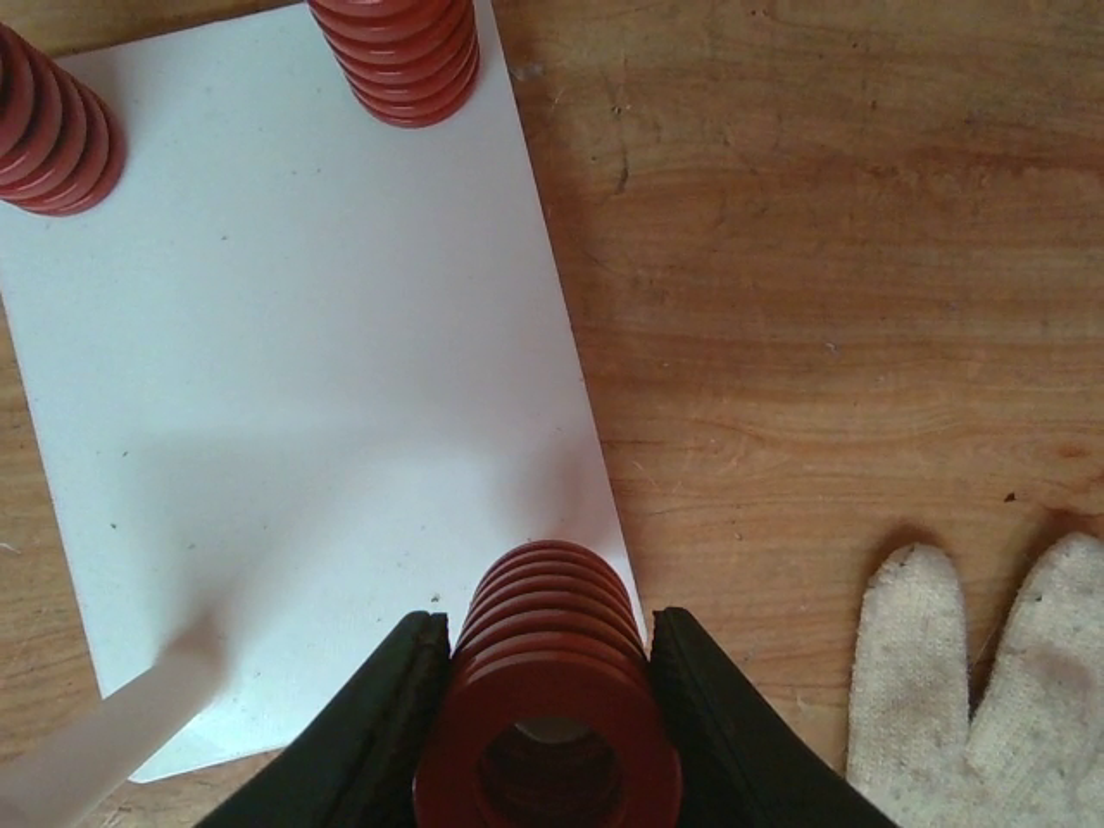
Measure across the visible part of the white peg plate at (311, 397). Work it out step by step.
Real size ≈ 12.0 cm
Edges: (38, 437), (565, 306)
Size in pixels = √((565 − 38)² + (437 − 306)²) = 543 px
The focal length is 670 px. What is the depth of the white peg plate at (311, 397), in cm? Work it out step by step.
Distance from the camera = focal length × real size ÷ size in pixels = 670 × 12.0 ÷ 543 = 14.8 cm
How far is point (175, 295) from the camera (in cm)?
14.7
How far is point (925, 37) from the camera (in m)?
0.167
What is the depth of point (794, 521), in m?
0.165
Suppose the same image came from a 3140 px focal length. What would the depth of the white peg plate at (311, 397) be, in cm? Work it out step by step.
Distance from the camera = focal length × real size ÷ size in pixels = 3140 × 12.0 ÷ 543 = 69.4 cm
